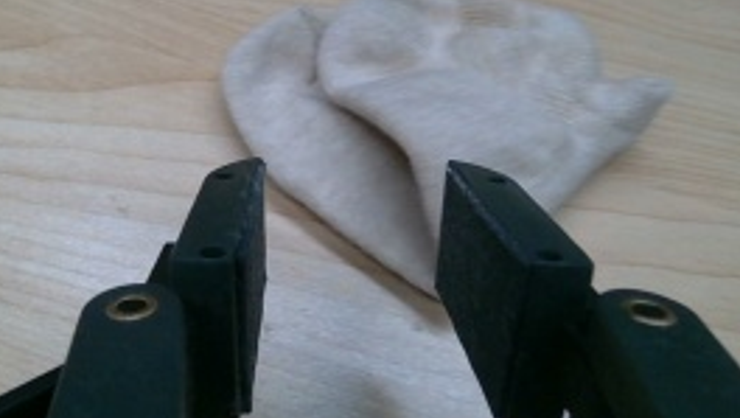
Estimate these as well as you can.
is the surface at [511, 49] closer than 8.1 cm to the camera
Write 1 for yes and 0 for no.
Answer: 0
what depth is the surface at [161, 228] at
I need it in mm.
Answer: Roughly 140 mm.
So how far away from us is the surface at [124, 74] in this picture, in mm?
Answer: Roughly 167 mm.
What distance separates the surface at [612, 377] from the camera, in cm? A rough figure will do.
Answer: Roughly 7 cm.
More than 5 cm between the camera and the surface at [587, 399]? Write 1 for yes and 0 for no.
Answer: 1
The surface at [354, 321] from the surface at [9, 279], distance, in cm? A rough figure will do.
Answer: Roughly 8 cm.
